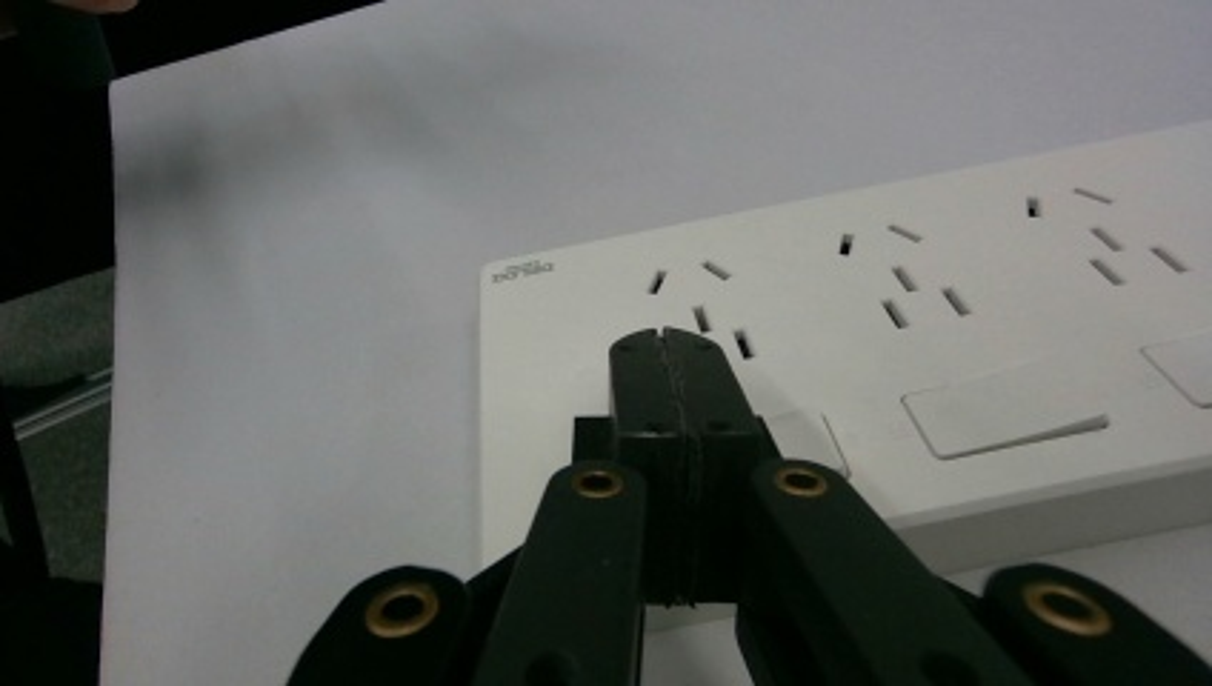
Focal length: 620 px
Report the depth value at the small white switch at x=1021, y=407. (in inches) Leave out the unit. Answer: 4.1
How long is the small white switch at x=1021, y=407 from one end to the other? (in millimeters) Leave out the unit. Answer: 31
